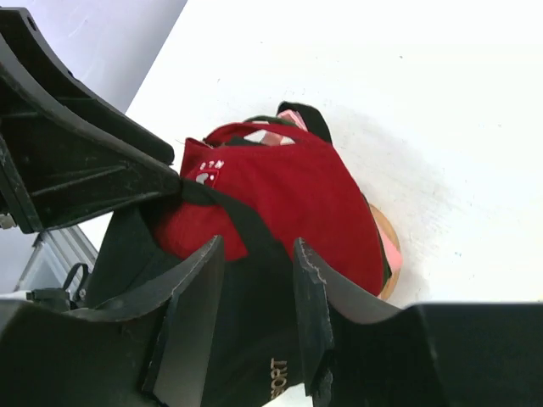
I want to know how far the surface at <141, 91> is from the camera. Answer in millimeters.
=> 714
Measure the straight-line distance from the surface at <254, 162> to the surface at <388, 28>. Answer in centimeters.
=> 36.5
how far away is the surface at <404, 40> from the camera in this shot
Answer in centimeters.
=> 43.6
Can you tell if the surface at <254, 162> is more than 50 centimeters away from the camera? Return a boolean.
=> false
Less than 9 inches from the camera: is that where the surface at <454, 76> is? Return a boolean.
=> false
